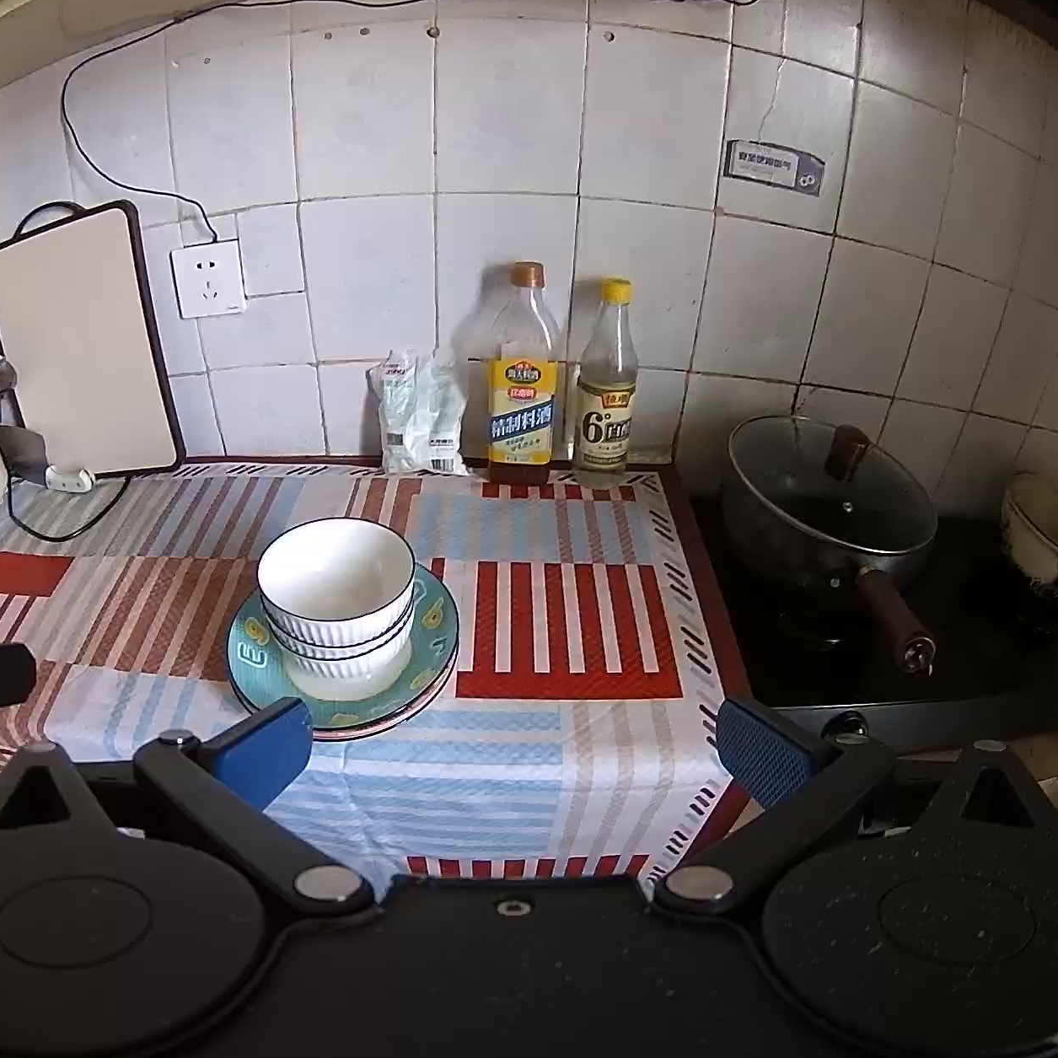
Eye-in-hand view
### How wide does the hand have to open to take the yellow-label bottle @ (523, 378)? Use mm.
71

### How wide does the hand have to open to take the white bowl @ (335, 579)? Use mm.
118

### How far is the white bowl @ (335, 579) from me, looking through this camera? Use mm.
488

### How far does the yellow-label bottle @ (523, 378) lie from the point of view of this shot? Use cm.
64.8

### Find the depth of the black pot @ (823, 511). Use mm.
577

